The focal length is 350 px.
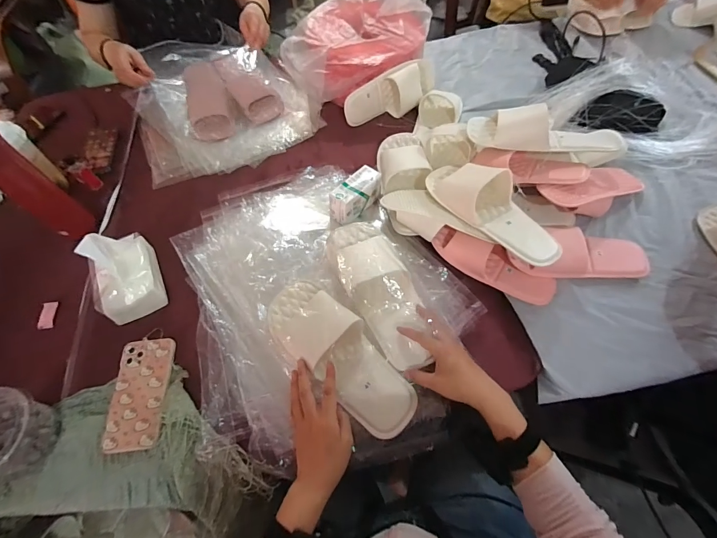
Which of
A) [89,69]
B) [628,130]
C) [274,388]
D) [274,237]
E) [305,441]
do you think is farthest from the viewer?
[89,69]

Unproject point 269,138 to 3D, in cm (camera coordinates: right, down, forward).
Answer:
(-20.1, -29.3, 77.5)

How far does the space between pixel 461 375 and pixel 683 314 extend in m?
0.380

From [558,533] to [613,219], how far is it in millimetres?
528

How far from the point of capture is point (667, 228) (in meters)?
0.616

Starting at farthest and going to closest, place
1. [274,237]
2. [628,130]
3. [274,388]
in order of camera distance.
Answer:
[628,130] → [274,237] → [274,388]

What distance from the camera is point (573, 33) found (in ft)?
2.909

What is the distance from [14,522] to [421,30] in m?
1.129

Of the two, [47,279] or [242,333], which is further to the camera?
[47,279]

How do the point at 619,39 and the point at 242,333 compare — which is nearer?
the point at 242,333

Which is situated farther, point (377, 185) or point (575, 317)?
point (377, 185)

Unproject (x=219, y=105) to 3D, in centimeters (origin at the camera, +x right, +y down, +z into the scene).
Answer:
(-32.7, -38.3, 81.1)

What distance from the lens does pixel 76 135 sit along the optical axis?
849 mm

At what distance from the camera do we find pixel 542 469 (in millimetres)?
404

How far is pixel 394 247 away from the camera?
0.616 metres

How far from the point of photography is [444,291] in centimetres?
57.9

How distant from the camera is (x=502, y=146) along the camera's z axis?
2.056 ft

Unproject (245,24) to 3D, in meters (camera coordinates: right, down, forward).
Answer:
(-0.279, -0.604, 0.853)

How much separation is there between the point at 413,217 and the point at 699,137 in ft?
1.998

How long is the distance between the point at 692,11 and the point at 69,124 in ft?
5.136

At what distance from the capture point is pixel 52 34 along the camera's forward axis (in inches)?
60.54

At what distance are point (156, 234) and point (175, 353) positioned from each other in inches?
9.46

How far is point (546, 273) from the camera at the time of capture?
58.1 centimetres
